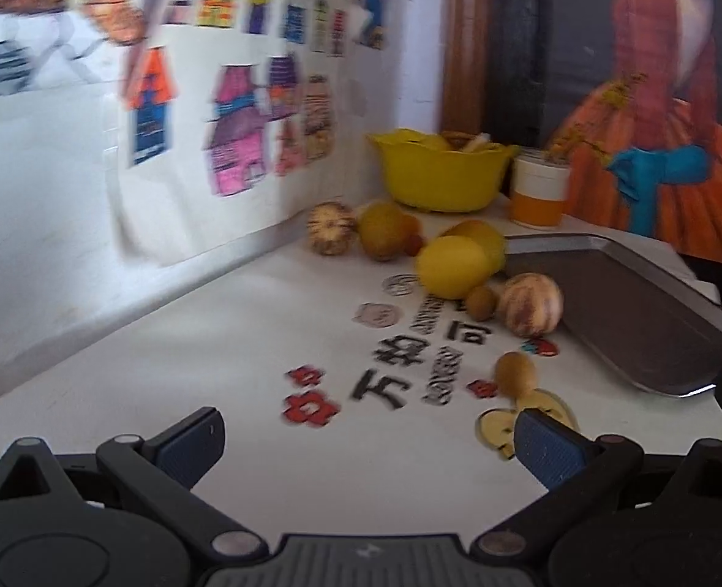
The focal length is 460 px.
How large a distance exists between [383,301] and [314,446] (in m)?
0.17

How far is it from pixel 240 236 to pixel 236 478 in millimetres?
244

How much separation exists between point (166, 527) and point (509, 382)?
0.754ft

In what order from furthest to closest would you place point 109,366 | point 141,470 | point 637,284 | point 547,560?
point 637,284 > point 109,366 > point 141,470 > point 547,560

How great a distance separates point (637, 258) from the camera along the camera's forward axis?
1.545 ft

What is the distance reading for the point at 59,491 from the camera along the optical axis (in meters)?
0.06

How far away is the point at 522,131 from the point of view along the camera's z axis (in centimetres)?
88.2

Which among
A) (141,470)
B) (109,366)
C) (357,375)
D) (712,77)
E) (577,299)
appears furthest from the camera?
(712,77)

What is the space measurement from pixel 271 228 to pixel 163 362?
222 millimetres

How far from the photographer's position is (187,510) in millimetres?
68

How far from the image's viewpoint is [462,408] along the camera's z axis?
25.5 centimetres

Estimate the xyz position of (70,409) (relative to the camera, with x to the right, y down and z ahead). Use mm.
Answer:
(-145, 57, 188)

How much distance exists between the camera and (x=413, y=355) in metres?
0.30

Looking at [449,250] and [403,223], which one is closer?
[449,250]

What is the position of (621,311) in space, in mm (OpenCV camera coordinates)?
(244, 16, 378)

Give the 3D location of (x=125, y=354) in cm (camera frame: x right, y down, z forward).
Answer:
(-14.0, 3.6, 24.3)

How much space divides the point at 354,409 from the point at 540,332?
0.527 feet

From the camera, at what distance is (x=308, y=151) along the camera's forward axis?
0.47m

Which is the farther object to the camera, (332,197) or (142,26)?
(332,197)

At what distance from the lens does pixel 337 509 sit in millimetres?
185

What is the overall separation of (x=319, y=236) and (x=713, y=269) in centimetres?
96.1

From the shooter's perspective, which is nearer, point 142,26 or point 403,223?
point 142,26

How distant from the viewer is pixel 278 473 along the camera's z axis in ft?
0.66
